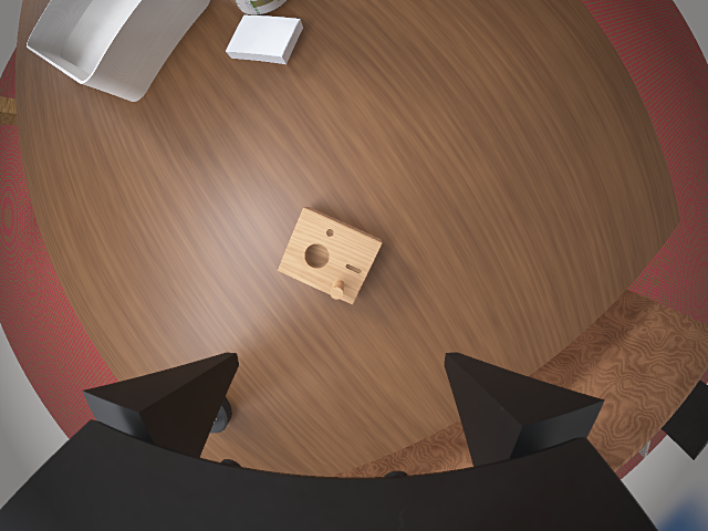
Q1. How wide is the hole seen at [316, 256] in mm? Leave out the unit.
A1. 22

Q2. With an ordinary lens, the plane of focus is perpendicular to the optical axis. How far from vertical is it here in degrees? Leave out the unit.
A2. 78

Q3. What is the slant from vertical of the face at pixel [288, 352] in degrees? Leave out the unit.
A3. 90

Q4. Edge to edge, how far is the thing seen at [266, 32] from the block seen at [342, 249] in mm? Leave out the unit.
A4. 158

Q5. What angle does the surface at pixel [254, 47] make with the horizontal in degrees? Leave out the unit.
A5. 2

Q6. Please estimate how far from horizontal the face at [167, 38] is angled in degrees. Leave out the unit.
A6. 90

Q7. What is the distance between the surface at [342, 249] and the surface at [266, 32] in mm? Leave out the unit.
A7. 242

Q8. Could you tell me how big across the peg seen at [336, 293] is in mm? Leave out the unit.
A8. 10

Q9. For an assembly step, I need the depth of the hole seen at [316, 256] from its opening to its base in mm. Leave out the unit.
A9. 15

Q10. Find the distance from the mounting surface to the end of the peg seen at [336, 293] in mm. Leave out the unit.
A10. 26

